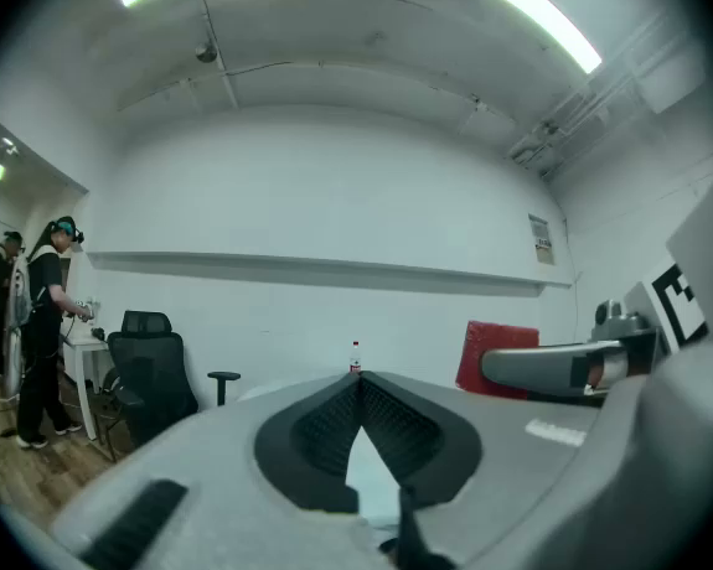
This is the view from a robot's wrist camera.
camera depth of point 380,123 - 146.8 centimeters
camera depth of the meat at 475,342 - 14.1 centimeters
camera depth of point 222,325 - 117.1 centimeters
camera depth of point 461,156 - 154.5 centimeters
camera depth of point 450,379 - 133.6 centimeters
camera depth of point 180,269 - 117.7 centimeters
